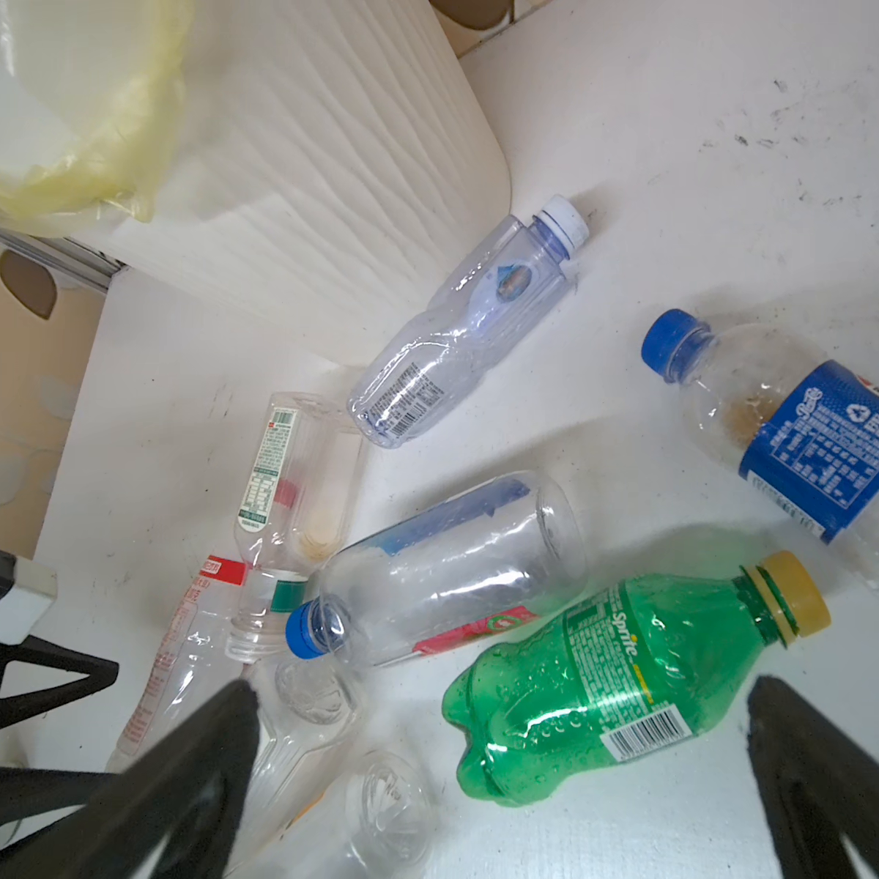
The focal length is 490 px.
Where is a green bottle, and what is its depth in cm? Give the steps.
Location: (621, 682)
Edges: (466, 738), (818, 592)
Size in pixels = √((818 - 466)² + (738 - 592)²) = 381 px
Physical size ≈ 15.4 cm
Distance from the camera = focal length × physical size / size in pixels = 490 × 15.4 / 381 = 19.8 cm
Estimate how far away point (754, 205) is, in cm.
28.0
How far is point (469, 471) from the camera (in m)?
0.319
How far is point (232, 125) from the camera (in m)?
0.203
